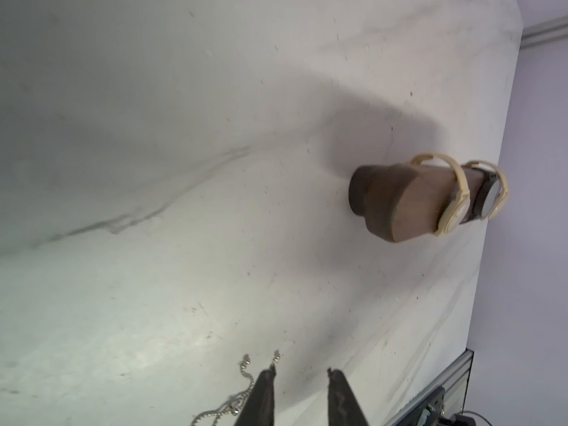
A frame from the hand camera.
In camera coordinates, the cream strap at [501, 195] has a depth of 30.0 centimeters.
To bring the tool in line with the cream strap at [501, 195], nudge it right.
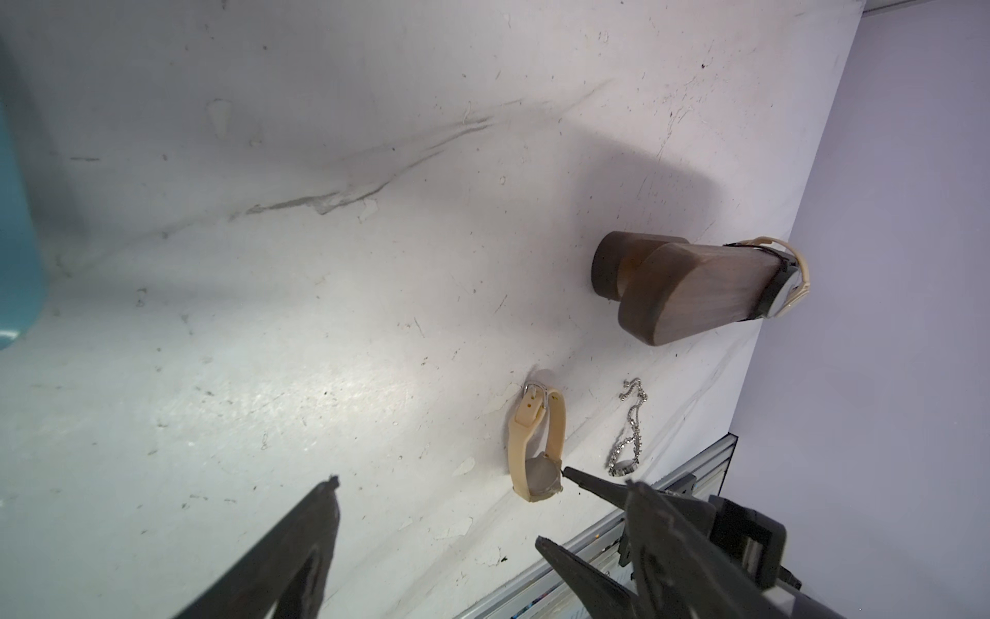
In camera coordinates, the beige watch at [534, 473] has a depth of 25.7 centimeters.
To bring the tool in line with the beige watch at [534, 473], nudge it right.
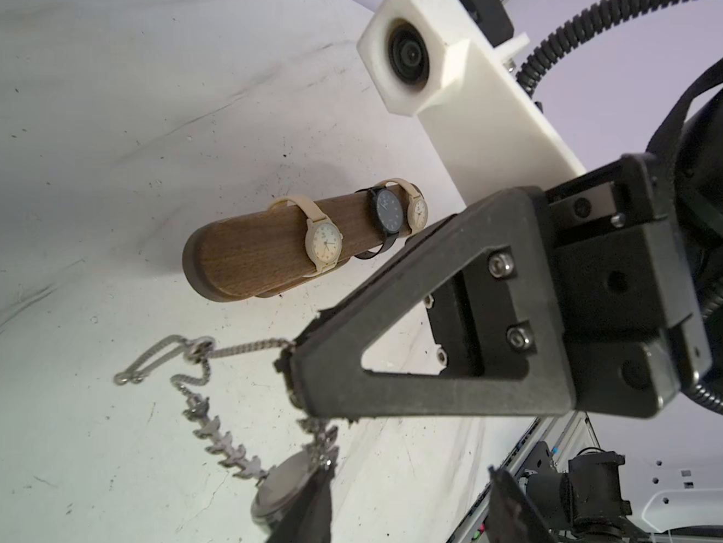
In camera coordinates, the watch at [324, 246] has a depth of 28.1 centimeters.
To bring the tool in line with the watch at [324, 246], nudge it left.
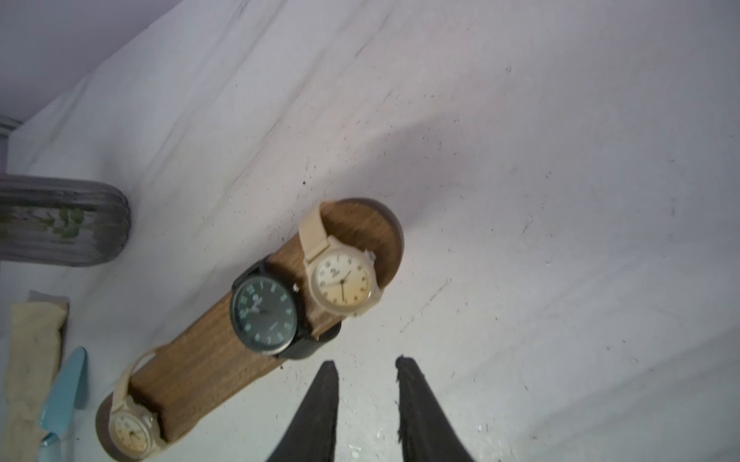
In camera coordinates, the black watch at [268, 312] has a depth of 13.6 centimeters.
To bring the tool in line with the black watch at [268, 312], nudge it left.
